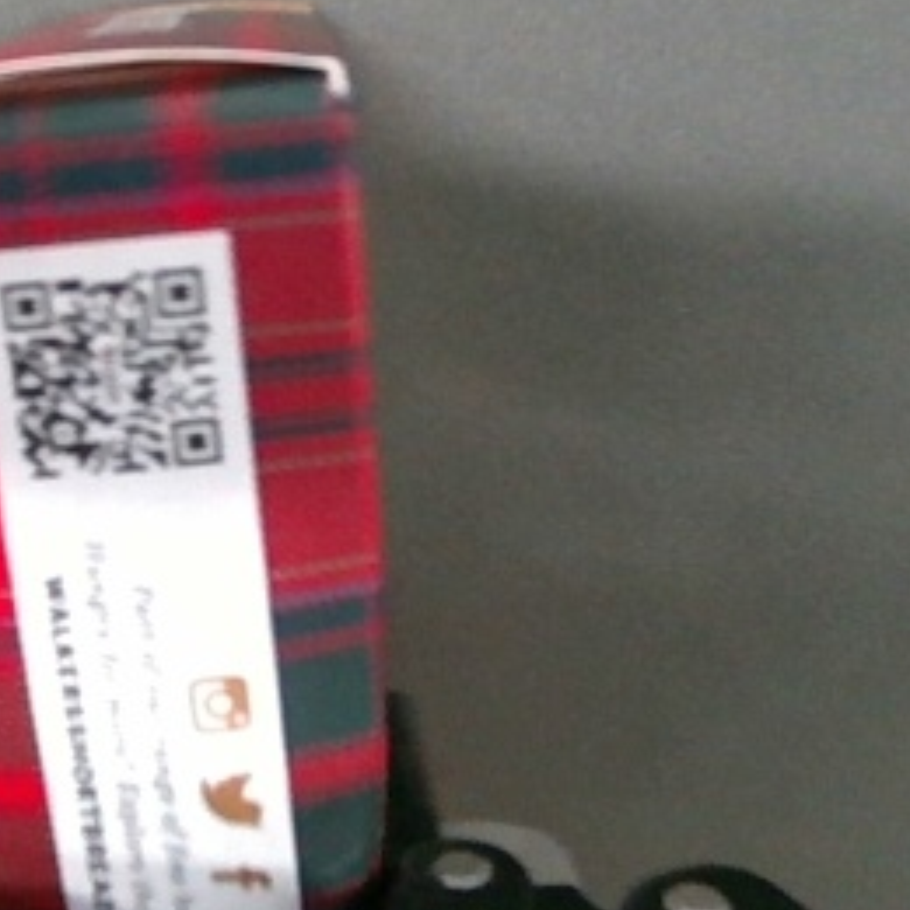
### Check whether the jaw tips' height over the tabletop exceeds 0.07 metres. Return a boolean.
false

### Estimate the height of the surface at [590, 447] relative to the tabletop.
about 0.000 metres

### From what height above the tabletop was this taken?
about 0.193 metres

